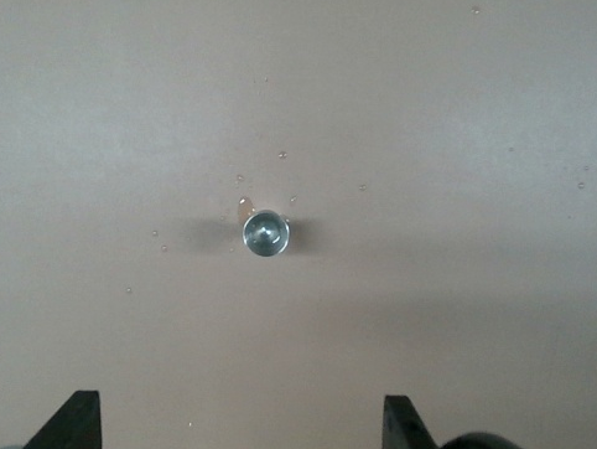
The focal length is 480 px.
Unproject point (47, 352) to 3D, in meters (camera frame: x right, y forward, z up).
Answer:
(-0.334, 0.614, -0.171)

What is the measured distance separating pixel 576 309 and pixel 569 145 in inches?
8.61

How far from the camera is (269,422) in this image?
0.643m

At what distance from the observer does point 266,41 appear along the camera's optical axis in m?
0.601

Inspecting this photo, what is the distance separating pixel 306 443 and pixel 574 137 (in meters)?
0.538

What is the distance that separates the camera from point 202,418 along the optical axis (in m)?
0.636

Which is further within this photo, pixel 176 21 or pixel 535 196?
pixel 535 196

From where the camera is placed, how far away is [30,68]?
0.583 meters

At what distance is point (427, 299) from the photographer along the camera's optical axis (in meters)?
0.645

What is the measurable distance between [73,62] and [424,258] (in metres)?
0.511

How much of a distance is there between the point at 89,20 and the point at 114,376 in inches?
17.99

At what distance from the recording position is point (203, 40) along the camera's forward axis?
0.595m

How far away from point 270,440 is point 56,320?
1.083ft

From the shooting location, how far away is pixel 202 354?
62.9 cm

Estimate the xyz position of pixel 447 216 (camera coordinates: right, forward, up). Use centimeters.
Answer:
(19.3, 63.7, 1.0)

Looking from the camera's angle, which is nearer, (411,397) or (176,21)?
(176,21)

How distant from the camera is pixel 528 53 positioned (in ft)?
2.053

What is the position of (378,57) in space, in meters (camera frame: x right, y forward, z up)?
(0.099, 0.613, 0.209)

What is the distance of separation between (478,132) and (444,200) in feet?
0.318

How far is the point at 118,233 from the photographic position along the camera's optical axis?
0.608 m

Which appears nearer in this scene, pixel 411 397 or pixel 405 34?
pixel 405 34
